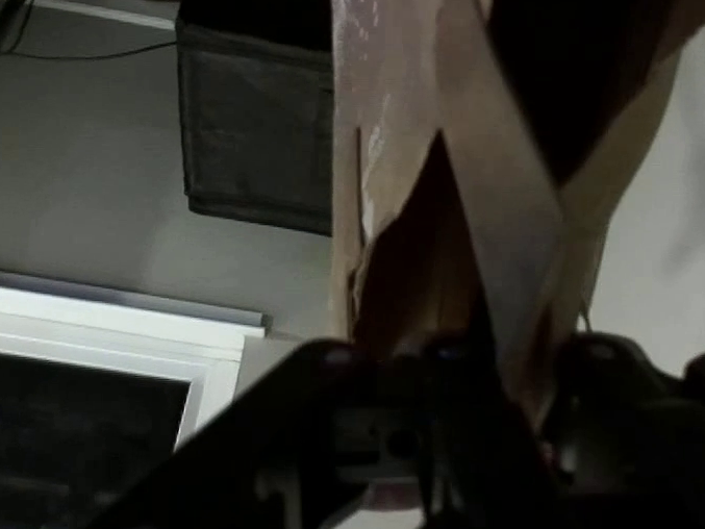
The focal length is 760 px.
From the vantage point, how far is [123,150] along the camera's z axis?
5.697 ft

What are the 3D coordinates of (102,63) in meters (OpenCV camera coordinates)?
(-0.596, -0.482, 1.837)

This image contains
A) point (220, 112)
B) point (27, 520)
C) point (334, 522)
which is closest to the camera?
point (334, 522)

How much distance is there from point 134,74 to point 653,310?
1327 mm

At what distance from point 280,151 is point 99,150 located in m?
0.577

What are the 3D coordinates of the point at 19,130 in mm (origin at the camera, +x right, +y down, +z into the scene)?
(-743, -299, 1723)

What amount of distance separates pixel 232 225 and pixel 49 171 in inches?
16.43

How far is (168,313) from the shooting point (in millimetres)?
1587

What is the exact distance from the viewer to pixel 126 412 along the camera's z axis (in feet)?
5.203

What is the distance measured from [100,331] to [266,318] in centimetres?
34.2

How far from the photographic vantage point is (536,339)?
0.130 metres

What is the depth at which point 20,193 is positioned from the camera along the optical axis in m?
1.663

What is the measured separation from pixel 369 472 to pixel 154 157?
1701 millimetres

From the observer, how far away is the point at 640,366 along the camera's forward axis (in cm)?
12.5

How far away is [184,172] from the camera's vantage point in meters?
1.400

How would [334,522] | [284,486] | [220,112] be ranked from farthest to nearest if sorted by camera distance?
1. [220,112]
2. [334,522]
3. [284,486]

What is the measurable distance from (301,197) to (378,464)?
1355 mm

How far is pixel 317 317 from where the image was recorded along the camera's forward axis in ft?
5.312

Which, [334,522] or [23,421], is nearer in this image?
[334,522]

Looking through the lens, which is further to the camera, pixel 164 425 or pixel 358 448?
pixel 164 425

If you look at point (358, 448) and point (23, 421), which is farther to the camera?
point (23, 421)

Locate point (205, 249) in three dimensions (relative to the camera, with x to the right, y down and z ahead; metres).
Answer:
(-0.317, -0.033, 1.659)

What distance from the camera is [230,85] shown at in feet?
3.971
